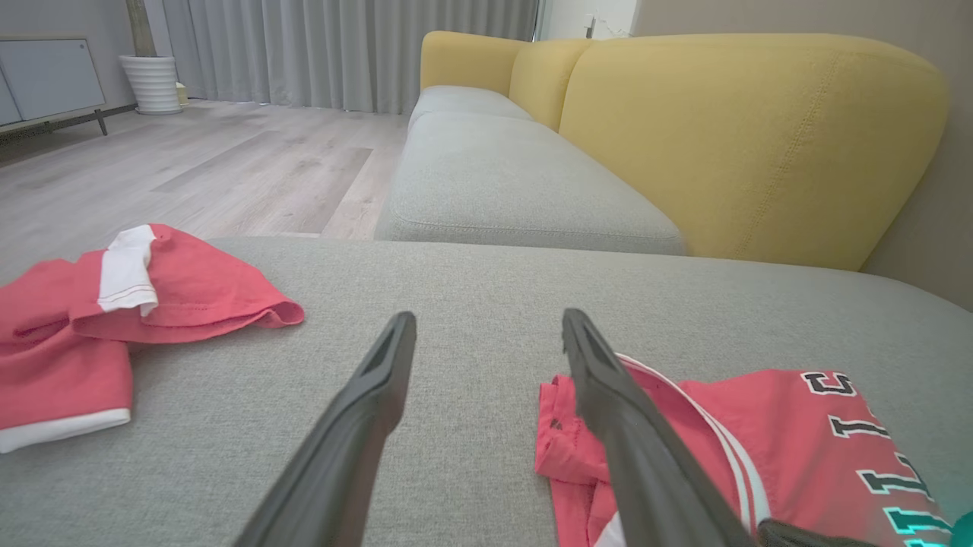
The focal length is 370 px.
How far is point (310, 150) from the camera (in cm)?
210.6
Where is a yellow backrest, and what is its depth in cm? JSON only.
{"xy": [768, 131], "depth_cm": 56.9}
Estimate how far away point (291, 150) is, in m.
2.063
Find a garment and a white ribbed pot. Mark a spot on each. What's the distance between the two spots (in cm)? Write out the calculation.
Garment: pixel (785, 437), depth ~ 19.5 cm
White ribbed pot: pixel (150, 71), depth ~ 241.8 cm
Difference across the image ~ 294.2 cm
Depth difference = 241.8 - 19.5 = 222.3 cm
Distance = sqrt(difference across the image**2 + depth difference**2) = sqrt(294.2**2 + 222.3**2) = 368.7 cm
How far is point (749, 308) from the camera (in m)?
0.366
